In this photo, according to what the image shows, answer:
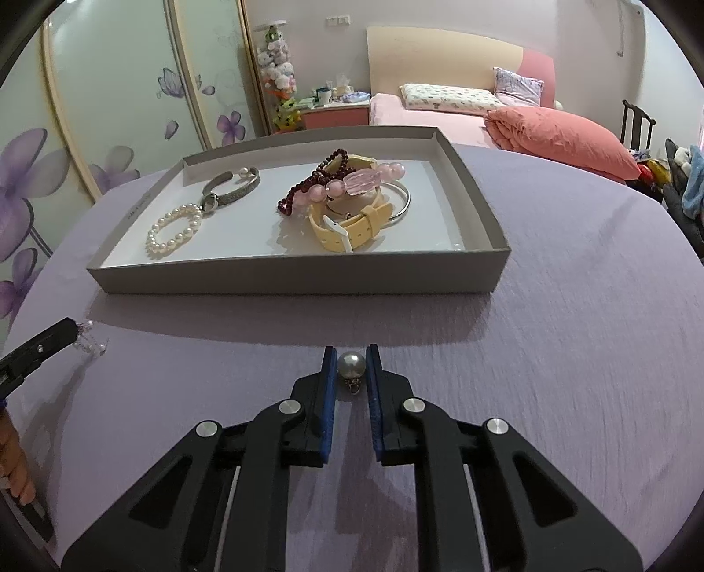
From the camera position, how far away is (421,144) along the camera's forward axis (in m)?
0.262

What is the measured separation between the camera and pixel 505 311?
0.460 feet

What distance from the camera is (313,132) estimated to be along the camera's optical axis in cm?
27.0

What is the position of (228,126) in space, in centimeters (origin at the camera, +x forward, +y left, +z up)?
(138.7, 78.5, 101.9)

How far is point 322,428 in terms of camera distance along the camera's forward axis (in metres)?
0.071

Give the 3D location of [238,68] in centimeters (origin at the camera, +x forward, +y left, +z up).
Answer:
(131.8, 79.4, 152.1)

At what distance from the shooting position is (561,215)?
19.6 centimetres

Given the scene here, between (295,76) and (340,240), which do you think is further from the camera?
(295,76)

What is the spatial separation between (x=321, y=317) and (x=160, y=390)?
11.0cm

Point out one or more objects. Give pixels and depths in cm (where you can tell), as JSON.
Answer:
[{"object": "metal cuff", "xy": [231, 187]}, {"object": "pearl bracelet", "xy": [174, 231]}, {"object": "purple cloth", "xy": [572, 330], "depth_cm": 12.4}, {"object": "thin silver bangle", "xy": [403, 204]}, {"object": "yellow watch", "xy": [352, 226], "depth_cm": 16.1}, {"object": "grey pearl pendant", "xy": [350, 367], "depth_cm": 11.9}]

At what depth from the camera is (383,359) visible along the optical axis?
0.428ft

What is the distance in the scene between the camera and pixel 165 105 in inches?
33.27

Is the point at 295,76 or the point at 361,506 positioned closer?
the point at 361,506

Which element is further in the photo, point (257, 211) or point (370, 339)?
point (257, 211)

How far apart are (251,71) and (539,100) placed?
2181mm

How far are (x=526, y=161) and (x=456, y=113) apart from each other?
4.635ft

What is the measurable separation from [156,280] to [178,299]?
0.86 inches

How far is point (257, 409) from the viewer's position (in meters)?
0.117
